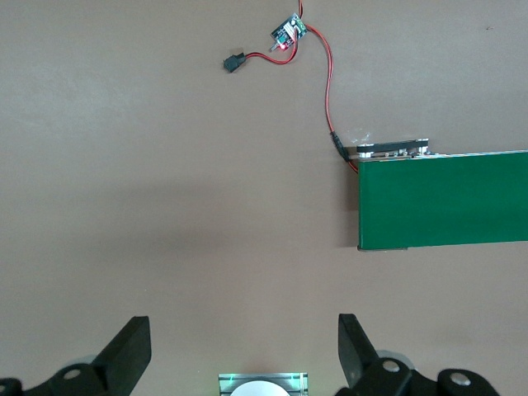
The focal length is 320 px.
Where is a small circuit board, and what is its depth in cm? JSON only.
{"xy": [285, 35], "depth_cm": 52.0}
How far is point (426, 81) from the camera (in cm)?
53.5
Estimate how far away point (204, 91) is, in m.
0.553
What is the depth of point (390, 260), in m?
0.617
